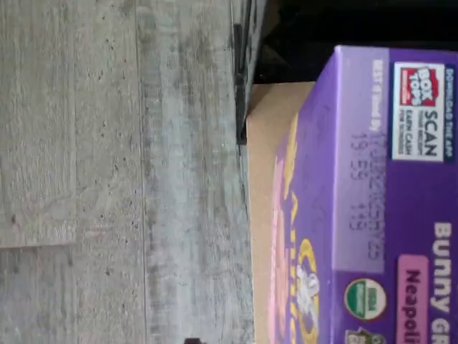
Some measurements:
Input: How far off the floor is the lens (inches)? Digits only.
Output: 15.0
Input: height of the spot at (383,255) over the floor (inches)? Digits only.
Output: 10.8
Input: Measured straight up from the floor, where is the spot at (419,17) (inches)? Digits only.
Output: 5.2
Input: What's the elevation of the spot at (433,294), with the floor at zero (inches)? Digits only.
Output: 10.9
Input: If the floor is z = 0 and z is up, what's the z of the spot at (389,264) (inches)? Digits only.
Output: 10.8
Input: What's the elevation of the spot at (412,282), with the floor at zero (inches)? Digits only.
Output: 10.9
